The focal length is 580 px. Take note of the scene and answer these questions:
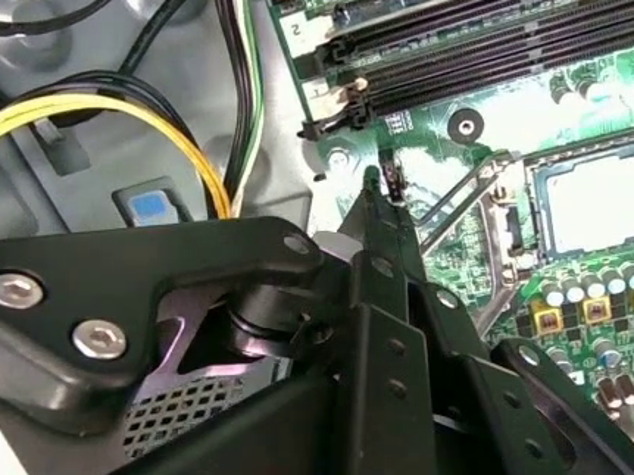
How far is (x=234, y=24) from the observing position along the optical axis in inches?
7.03

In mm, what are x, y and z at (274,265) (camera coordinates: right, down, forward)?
(-8, 5, 108)

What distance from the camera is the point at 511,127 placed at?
19.1cm

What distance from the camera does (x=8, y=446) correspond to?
2.62 inches

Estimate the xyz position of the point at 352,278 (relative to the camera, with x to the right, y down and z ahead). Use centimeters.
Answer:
(0.7, 0.8, 11.7)

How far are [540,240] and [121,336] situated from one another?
16.9 cm

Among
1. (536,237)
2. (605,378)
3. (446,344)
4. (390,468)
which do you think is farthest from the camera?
(605,378)

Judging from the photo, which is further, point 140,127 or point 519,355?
point 140,127

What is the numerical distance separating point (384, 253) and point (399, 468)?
6.8 centimetres

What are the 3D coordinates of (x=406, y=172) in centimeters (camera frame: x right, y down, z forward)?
(3.1, -2.2, 20.2)

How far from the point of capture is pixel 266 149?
8.33 inches

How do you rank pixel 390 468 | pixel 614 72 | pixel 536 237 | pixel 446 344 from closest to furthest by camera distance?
1. pixel 390 468
2. pixel 446 344
3. pixel 614 72
4. pixel 536 237

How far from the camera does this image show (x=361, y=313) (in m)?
0.099

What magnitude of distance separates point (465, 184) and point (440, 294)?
81mm

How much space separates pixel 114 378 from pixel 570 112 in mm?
167

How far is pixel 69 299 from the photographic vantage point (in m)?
0.078

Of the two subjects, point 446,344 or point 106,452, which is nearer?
point 106,452

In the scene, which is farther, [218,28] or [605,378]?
[605,378]

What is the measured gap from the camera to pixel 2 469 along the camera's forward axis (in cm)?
6.7

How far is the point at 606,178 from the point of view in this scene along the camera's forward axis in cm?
19.1

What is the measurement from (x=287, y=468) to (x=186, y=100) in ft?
0.532

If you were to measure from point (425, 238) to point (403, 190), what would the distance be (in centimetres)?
2.3

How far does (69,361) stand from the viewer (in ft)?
0.226
